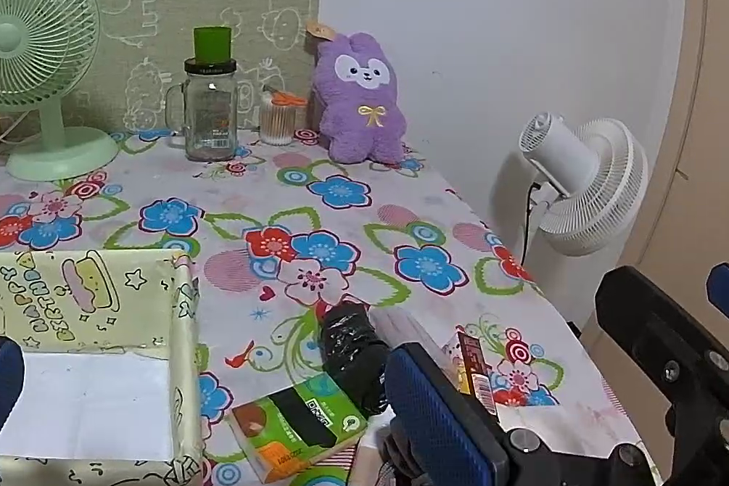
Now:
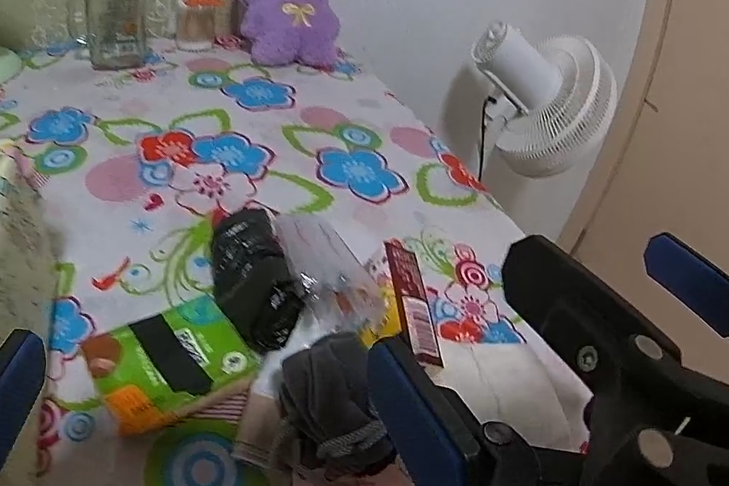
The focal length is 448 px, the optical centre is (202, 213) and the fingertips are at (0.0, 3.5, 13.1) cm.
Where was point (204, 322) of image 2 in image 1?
[326, 394]
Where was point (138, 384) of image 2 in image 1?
[281, 441]
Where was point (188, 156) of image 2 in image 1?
[289, 252]
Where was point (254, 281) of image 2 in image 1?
[365, 364]
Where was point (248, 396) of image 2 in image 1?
[357, 448]
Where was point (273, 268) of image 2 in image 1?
[380, 353]
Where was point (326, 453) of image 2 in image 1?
[420, 485]
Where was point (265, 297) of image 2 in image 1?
[375, 376]
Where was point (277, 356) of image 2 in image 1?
[379, 418]
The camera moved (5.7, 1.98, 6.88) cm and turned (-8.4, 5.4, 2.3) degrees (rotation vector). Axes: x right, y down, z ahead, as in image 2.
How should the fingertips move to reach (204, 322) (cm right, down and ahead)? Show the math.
Same point in image 1: (326, 394)
Lens distortion: too large to triangulate
Depth ≈ 21.8 cm
Right of the camera = (x - centre x) * depth / focal length = (204 - 202) * 21.8 / 448 = 0.1 cm
Down from the camera = (y - centre y) * depth / focal length = (322 - 213) * 21.8 / 448 = 5.3 cm
Offset = (right, down, depth) - fingertips = (0.1, 5.3, 21.8) - (0.0, 3.5, 13.1) = (0.1, 1.8, 8.7) cm
Between the fingers? no
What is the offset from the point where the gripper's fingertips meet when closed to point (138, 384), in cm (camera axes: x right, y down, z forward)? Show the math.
Same point in image 1: (281, 441)
Lens distortion: too large to triangulate
Depth ≈ 19.1 cm
Right of the camera ≈ -2.9 cm
Down from the camera ≈ 7.8 cm
Offset = (right, down, depth) - fingertips = (-2.9, 7.8, 19.1) - (0.0, 3.5, 13.1) = (-2.9, 4.3, 6.0) cm
Between the fingers? no
